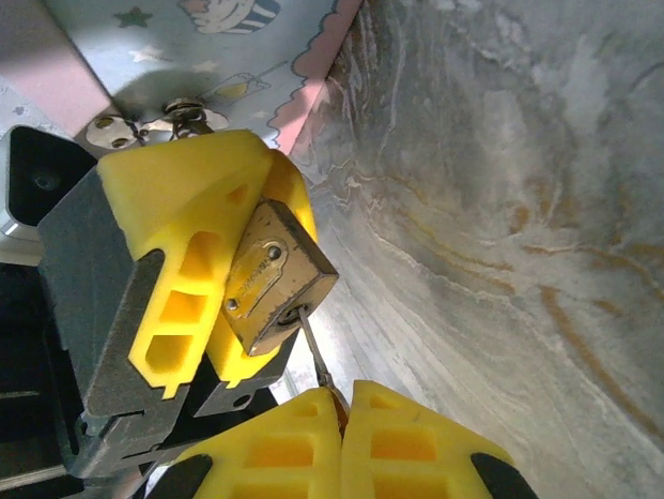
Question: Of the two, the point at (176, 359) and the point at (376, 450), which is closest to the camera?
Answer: The point at (376, 450).

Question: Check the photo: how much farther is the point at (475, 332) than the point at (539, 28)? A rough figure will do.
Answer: 0.03 metres.

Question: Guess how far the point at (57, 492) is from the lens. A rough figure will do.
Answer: 0.10 metres.

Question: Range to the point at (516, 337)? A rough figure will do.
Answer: 0.07 metres.

